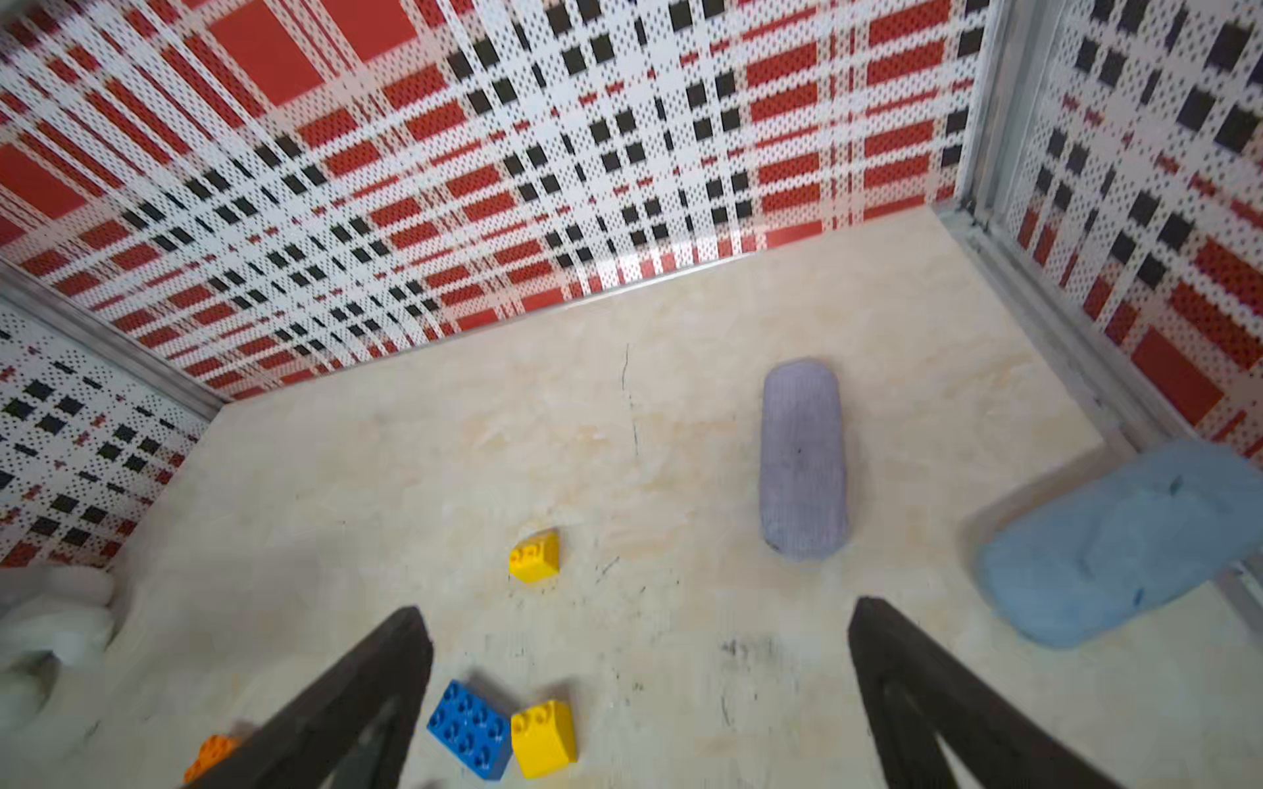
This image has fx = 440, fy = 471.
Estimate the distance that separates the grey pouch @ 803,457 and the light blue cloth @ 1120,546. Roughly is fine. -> Roughly 0.17 meters.
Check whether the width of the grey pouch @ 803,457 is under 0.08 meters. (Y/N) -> Y.
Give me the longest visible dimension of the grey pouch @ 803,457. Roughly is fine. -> Roughly 0.16 meters.
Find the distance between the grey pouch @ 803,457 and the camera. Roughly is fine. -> Roughly 0.33 meters.
